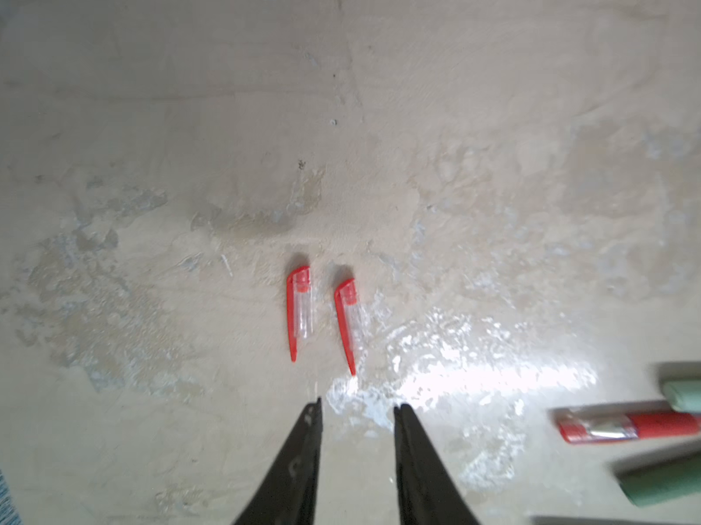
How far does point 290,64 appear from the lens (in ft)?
0.443

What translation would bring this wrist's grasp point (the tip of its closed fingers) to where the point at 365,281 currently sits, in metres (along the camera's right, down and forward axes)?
(0.006, -0.039, 0.060)

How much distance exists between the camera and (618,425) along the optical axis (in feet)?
0.512

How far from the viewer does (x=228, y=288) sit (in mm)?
164

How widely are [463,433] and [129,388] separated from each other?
0.202 meters

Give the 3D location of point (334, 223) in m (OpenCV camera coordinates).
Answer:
(-0.008, -0.019, 0.150)

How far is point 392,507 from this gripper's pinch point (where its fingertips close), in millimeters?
136

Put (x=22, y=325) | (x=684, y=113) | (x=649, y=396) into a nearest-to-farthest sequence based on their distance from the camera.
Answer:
(x=684, y=113) → (x=649, y=396) → (x=22, y=325)

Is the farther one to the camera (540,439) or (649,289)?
(540,439)

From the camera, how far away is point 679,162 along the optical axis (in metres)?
0.130

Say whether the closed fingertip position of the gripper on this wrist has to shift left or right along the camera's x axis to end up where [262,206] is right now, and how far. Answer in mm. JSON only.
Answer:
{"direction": "left", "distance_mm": 47}

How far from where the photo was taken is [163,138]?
0.148m

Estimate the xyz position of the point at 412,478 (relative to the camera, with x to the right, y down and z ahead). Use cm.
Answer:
(1.3, 4.3, 6.3)

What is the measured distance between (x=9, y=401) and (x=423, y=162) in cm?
28.8

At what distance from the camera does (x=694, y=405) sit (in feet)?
0.474

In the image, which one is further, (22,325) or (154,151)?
(22,325)

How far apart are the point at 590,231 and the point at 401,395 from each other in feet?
0.413

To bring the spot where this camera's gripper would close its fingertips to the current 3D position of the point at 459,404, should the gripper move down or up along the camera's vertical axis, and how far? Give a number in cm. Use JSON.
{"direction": "down", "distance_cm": 2.7}

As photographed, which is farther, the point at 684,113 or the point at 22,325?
the point at 22,325

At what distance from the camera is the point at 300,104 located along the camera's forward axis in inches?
5.46

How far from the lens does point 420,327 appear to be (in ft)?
0.522

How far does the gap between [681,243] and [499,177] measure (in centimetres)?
9.4

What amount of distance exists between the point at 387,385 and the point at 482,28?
0.171m

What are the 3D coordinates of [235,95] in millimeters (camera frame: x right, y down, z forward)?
(-55, -75, 140)

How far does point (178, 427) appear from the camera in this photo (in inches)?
7.44

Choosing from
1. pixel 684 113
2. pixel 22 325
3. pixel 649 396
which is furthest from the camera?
pixel 22 325

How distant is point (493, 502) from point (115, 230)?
26.4 centimetres
